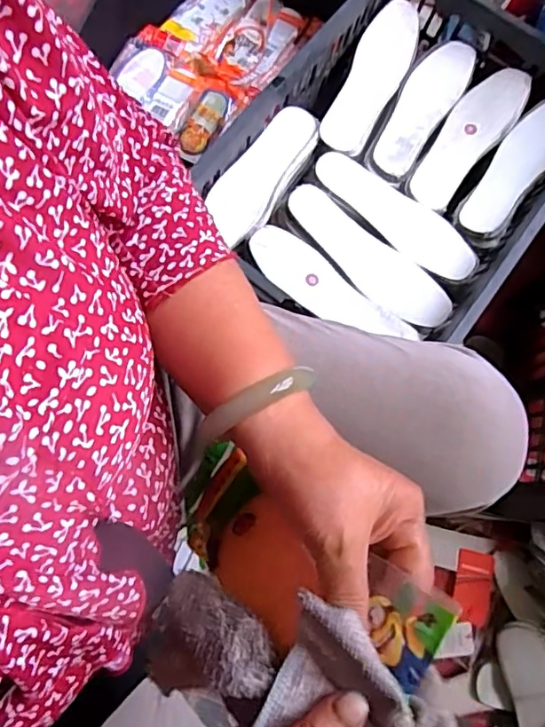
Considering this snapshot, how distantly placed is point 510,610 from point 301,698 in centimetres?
62.9

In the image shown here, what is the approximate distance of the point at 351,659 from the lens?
273 millimetres

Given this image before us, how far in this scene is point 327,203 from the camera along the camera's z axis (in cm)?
68.8

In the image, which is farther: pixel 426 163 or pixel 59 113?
pixel 426 163

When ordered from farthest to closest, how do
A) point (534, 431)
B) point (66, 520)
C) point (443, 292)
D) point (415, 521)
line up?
1. point (534, 431)
2. point (443, 292)
3. point (415, 521)
4. point (66, 520)

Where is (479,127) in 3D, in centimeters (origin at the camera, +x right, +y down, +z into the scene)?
(26.4, -30.8, 74.4)

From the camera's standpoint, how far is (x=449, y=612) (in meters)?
0.273

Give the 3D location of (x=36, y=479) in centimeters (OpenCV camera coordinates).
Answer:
(-9.5, 4.6, 21.9)

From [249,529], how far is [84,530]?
12.7cm

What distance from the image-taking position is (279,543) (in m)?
0.340

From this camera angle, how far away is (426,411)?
396mm

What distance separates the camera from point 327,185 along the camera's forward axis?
0.694m

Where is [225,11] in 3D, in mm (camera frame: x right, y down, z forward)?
(-83, -609, 936)

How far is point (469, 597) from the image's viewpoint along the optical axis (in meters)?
0.807

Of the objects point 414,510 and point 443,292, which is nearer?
point 414,510

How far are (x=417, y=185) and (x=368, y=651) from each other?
0.584 metres

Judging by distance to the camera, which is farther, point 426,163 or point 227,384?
point 426,163

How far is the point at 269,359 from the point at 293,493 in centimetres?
7.3

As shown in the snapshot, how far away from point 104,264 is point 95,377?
0.186 ft

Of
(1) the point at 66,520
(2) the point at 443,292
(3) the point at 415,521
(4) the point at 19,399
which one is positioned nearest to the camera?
(4) the point at 19,399

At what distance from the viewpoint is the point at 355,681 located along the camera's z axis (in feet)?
0.903

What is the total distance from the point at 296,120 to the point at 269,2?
1.324ft

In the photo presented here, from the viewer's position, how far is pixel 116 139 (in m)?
0.289
